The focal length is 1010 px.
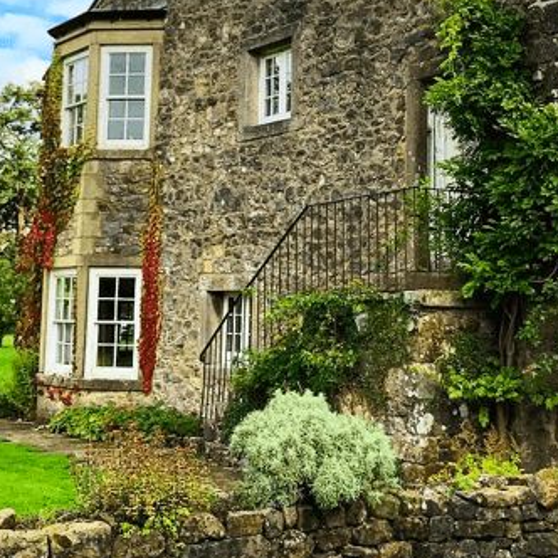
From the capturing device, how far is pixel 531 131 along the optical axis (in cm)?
1032

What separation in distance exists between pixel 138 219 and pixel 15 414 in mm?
4197

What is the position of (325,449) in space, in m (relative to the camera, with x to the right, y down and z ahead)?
(0.30, 1.09, 6.49)

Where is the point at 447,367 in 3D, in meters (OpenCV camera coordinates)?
(1.78, 0.93, 10.63)

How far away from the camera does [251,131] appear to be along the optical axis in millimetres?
14989

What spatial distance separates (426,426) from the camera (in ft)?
34.8

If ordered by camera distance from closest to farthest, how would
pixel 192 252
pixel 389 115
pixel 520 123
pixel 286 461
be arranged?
pixel 286 461, pixel 520 123, pixel 389 115, pixel 192 252

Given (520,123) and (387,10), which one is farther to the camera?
(387,10)

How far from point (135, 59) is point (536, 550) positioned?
1228cm

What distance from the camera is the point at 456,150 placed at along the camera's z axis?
11.9m

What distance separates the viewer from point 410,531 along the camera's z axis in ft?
21.7

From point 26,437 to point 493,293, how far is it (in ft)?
26.1

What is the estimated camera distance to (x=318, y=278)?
42.9 ft

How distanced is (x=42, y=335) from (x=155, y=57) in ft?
16.8

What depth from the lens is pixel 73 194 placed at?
16.9 meters

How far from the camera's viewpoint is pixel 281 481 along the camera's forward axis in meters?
6.30

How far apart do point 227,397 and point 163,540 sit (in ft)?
28.0

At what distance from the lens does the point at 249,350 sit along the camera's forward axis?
12.8m

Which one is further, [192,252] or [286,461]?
[192,252]

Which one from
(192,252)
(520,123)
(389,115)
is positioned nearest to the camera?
(520,123)

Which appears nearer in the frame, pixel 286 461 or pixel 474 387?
pixel 286 461

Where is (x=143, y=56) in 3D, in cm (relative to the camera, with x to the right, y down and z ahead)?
(-230, -378, 1703)

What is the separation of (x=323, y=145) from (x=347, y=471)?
781cm
